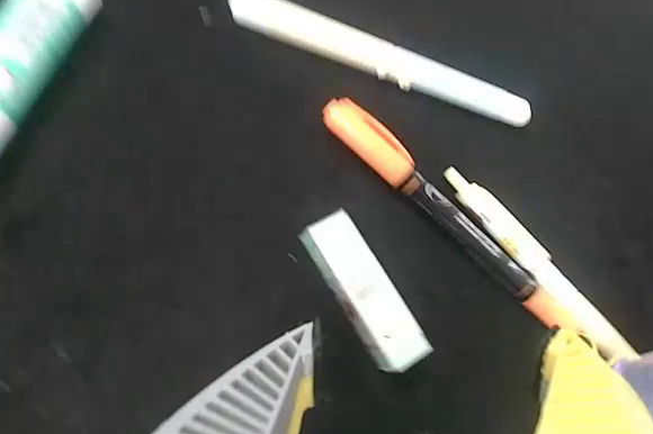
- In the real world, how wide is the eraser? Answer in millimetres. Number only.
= 20
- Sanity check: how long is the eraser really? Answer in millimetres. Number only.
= 64
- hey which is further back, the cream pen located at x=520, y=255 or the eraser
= cream pen
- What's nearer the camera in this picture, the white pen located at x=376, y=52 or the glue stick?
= glue stick
